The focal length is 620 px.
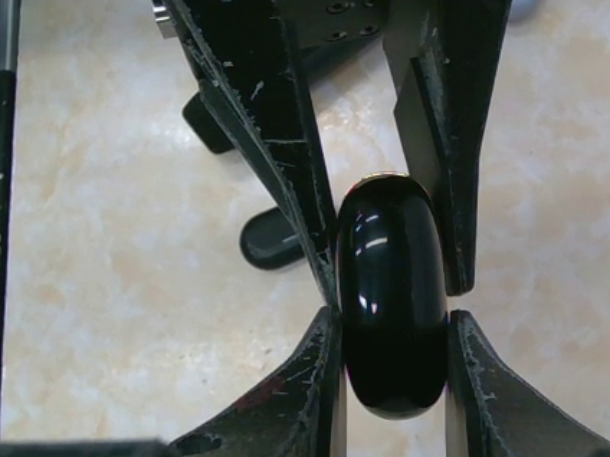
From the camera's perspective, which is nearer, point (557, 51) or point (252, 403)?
point (252, 403)

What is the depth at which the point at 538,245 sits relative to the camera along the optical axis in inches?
15.96

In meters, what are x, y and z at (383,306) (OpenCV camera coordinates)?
(0.016, 0.016, 0.123)

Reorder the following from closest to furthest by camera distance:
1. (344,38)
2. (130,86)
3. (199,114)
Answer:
(344,38), (199,114), (130,86)

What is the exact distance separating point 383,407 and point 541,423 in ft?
0.17

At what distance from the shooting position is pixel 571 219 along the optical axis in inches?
15.94

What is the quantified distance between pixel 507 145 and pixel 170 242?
0.801 feet

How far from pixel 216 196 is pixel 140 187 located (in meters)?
0.06

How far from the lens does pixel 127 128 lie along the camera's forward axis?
1.567 ft

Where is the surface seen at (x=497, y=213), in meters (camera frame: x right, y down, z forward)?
(0.133, -0.010, 0.415)

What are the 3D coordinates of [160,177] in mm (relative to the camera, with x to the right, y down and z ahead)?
(-98, -36, 464)

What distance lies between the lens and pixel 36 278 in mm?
462

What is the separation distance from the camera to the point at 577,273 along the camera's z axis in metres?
0.40

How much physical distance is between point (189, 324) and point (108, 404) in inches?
2.83

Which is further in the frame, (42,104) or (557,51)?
(42,104)

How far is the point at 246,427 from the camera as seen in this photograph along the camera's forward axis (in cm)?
8.1

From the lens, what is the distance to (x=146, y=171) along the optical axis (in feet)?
1.53

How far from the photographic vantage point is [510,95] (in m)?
0.43

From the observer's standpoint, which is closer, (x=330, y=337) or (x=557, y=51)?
(x=330, y=337)

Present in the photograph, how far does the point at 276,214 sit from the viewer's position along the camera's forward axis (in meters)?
0.42

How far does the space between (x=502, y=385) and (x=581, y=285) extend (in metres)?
0.34

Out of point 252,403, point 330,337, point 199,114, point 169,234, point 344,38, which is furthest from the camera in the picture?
point 169,234

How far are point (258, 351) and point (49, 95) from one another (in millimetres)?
245
